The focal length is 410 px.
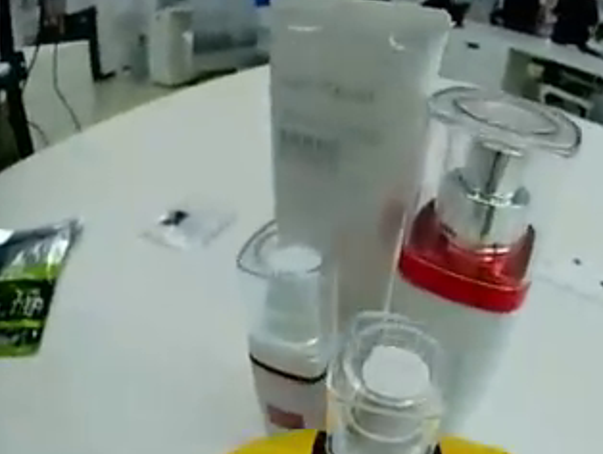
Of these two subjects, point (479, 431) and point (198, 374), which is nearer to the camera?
point (479, 431)

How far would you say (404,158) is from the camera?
4.18 inches

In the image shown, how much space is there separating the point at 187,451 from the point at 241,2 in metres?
2.753

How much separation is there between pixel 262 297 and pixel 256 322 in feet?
0.034

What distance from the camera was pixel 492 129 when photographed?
0.085 metres

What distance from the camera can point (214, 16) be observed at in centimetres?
235.1

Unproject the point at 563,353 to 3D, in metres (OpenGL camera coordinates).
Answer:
(0.168, -0.082, -0.215)

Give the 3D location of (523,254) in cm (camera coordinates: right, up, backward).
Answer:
(5.8, -0.7, -9.5)

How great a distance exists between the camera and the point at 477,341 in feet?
0.332

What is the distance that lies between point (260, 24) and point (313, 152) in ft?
8.843

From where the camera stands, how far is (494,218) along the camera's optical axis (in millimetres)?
93

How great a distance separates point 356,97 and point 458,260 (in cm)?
5.1

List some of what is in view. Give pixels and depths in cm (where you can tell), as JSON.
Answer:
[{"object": "red-collared pump bottle", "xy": [479, 272], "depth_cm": 9.5}, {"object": "small clear-capped bottle", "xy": [385, 420]}, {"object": "white tube", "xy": [346, 143], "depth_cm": 11.2}]

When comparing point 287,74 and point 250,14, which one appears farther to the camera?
point 250,14

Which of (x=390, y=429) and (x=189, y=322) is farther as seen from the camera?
(x=189, y=322)

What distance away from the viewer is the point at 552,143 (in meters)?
0.079

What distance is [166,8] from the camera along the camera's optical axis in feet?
9.714

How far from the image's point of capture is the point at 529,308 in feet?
0.824
